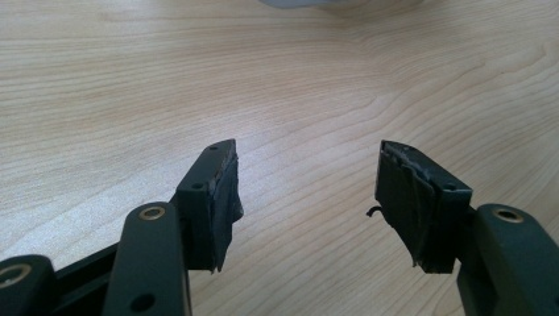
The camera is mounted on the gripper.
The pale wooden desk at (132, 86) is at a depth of 5.8 in.
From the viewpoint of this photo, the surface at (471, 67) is 10.4 in away.
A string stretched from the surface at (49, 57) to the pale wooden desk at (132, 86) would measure 1.5 in.
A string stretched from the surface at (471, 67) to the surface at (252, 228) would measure 10.1 in.
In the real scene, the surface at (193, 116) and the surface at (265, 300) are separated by 3.9 in, point to point.
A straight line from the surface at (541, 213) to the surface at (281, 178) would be 8.4 in long.
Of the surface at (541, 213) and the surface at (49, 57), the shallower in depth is the surface at (49, 57).
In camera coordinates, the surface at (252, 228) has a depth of 5.5 in.
